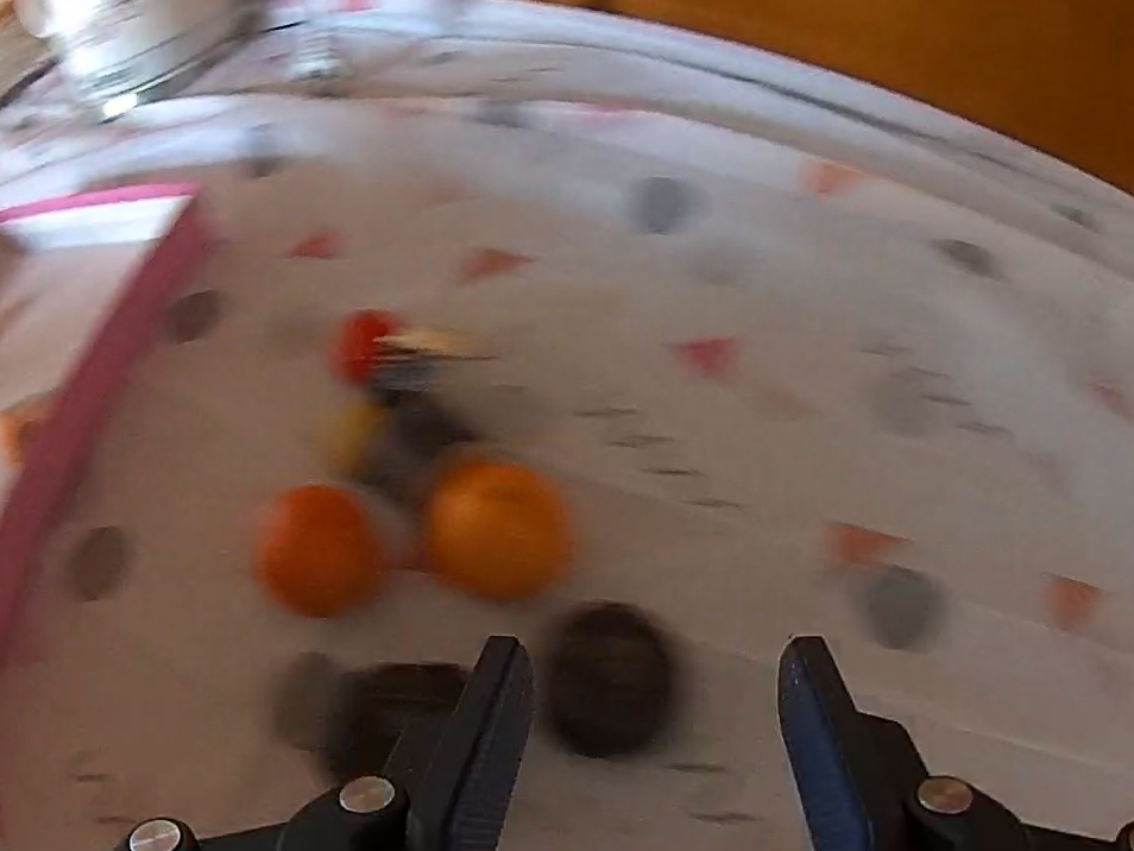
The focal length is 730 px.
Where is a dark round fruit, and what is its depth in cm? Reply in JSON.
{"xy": [611, 692], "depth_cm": 18.7}
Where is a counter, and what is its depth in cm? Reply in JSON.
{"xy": [1027, 464], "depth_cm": 26.4}
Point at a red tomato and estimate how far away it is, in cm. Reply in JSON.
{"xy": [361, 341], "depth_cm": 24.6}
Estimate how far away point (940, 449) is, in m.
0.265
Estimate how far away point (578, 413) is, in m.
0.263
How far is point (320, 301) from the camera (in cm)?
28.3
